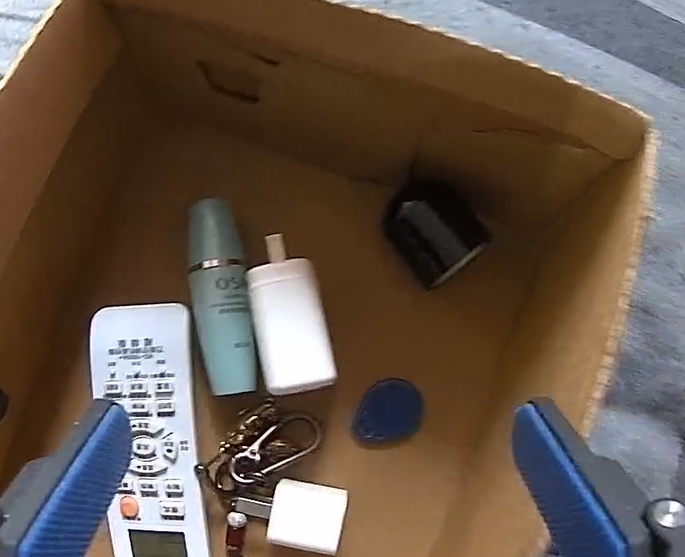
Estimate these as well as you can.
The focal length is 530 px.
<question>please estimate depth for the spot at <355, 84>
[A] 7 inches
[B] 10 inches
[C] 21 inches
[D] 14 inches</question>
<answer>A</answer>
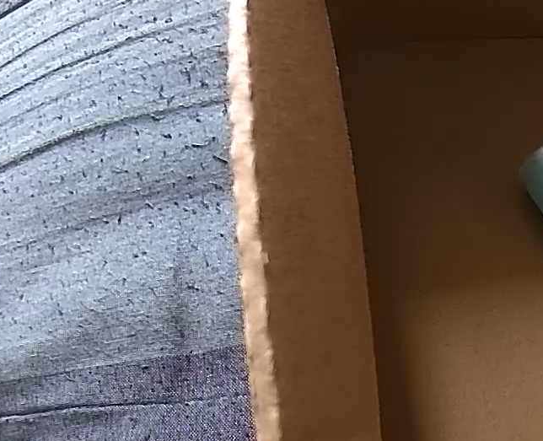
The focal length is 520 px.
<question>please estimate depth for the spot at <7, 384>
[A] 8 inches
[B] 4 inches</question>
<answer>A</answer>
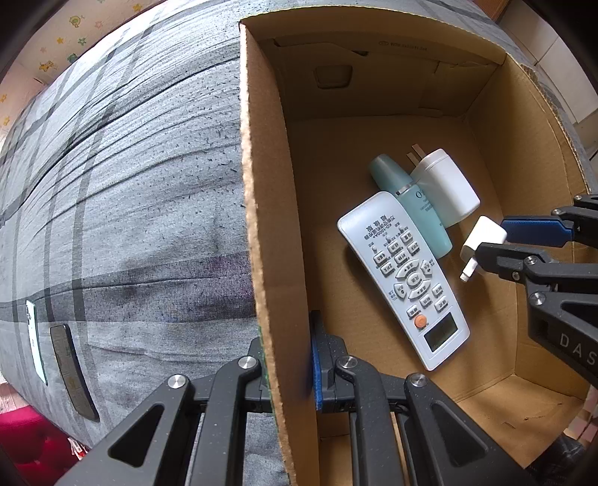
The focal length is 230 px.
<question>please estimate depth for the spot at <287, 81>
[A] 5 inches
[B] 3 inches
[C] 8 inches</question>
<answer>A</answer>
